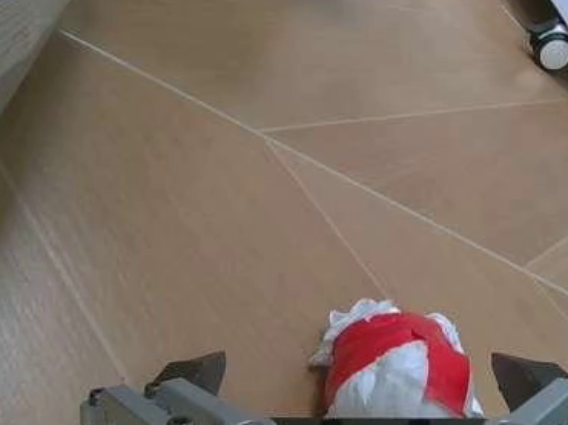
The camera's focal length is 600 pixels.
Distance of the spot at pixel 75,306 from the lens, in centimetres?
21.1 centimetres

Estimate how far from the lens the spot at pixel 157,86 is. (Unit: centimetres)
31.7 centimetres

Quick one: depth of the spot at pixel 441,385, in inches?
7.5 inches

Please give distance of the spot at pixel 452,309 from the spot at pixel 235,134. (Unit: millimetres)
150 millimetres

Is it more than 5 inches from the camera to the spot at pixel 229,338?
yes

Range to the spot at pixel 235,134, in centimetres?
32.4 centimetres

